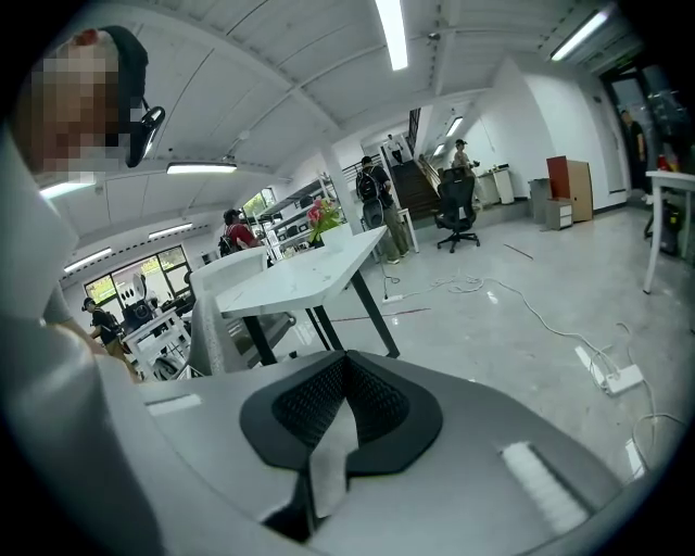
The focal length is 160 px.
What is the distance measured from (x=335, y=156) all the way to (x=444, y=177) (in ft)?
7.565

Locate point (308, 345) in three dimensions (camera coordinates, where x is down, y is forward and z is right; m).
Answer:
(0.648, 1.343, -0.345)

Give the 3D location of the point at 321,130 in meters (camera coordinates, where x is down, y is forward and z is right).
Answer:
(-2.903, 2.741, -0.542)

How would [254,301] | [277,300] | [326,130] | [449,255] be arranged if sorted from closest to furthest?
[277,300] → [254,301] → [449,255] → [326,130]

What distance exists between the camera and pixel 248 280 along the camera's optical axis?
28.87 inches

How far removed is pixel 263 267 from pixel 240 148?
2.928 m

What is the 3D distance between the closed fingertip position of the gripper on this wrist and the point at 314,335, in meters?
1.507

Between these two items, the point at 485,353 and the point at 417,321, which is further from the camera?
the point at 417,321

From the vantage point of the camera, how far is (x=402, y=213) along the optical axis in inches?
97.23

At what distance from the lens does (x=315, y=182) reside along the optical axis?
2.887 metres

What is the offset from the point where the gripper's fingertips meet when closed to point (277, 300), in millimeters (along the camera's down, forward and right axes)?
(-15, 102, -88)

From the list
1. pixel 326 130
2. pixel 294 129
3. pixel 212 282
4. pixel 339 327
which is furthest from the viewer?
pixel 326 130

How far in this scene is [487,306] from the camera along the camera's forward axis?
3.148ft

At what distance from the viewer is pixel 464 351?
755 millimetres

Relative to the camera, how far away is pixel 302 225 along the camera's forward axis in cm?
346.6

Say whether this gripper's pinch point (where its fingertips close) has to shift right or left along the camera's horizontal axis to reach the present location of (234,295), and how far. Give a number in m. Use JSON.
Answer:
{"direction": "left", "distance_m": 0.322}

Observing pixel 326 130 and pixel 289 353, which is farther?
pixel 326 130

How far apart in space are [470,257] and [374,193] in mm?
1502

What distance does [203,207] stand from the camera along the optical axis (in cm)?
334.0

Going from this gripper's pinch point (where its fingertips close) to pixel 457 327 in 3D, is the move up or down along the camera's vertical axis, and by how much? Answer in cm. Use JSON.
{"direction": "down", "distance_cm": 31.1}

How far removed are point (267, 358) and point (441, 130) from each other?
6.170 metres

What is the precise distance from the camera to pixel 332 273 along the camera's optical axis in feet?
0.798

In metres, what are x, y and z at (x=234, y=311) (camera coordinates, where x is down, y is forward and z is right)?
(0.070, 0.254, -0.204)

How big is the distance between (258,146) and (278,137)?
407 mm

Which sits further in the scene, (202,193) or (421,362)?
(202,193)

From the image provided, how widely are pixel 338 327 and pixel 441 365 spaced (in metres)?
0.921

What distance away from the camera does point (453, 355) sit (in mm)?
764
